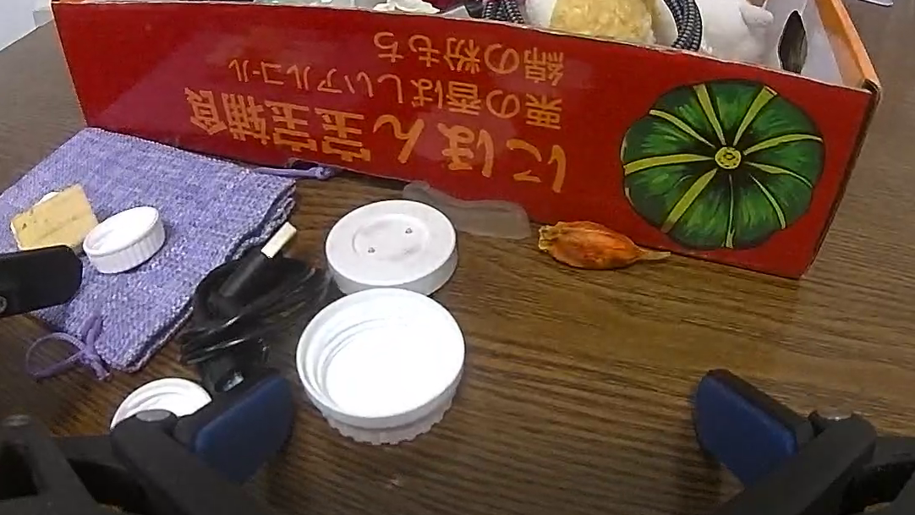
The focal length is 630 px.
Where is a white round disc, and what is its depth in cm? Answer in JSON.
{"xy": [391, 245], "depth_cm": 19.0}
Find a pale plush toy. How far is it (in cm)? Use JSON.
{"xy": [726, 15], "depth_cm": 27.6}
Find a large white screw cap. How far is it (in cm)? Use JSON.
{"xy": [380, 362], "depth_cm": 14.9}
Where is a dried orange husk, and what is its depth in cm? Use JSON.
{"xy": [596, 243], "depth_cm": 19.1}
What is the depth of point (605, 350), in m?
0.170
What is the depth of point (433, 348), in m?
0.152
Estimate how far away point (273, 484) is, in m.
0.136
